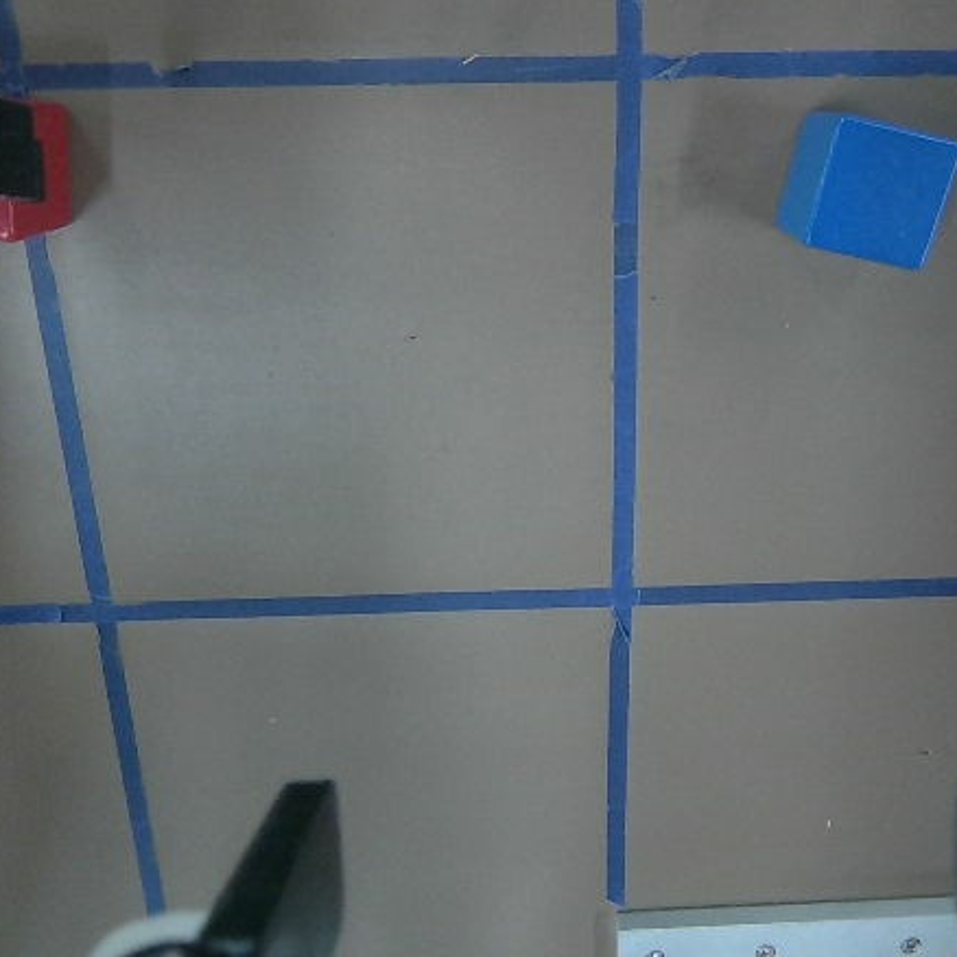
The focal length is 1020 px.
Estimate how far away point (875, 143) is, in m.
0.375
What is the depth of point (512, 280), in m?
0.437
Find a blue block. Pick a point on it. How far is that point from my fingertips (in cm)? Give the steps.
Where the fingertips would meet: pixel (640, 798), depth ≈ 16.0 cm
Blue block: pixel (870, 182), depth ≈ 37.9 cm
Forward = object depth - fingertip depth = 37.9 - 16.0 = 21.9 cm
Right of the fingertips ≈ 10.2 cm
Down from the fingertips ≈ -15.1 cm
Total distance = sqrt(forward^2 + right^2 + down^2) = sqrt(21.9^2 + 10.2^2 + (-15.1)^2) = 28.5 cm
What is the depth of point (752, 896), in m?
0.553
